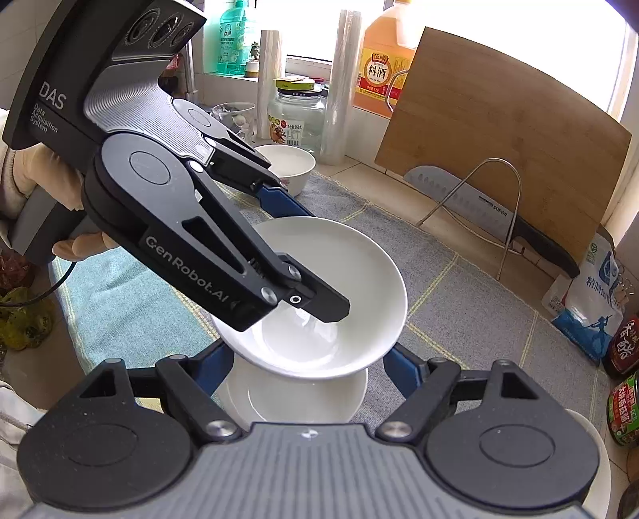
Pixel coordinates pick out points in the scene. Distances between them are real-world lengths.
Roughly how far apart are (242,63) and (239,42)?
6.8cm

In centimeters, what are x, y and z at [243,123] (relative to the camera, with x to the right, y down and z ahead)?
(-11.4, -26.7, 48.6)

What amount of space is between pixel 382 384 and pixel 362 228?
22.3 centimetres

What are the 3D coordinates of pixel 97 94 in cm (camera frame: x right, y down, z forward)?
(-7.4, -6.3, 7.2)

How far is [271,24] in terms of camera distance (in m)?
0.619

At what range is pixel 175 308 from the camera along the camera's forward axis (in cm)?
28.6

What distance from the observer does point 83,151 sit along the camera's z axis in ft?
0.245

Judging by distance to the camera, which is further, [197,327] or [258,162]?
[197,327]

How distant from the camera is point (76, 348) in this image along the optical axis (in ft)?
0.778

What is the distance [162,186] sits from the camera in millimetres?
82

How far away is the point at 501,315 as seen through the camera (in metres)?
0.315

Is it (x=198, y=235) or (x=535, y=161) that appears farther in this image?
(x=535, y=161)

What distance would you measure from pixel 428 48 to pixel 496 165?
20.4cm

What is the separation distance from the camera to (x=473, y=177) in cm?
35.7

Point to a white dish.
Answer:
(300, 399)

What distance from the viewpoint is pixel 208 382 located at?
0.337 feet

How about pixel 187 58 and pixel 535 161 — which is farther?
pixel 187 58

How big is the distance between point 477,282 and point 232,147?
34.2 cm
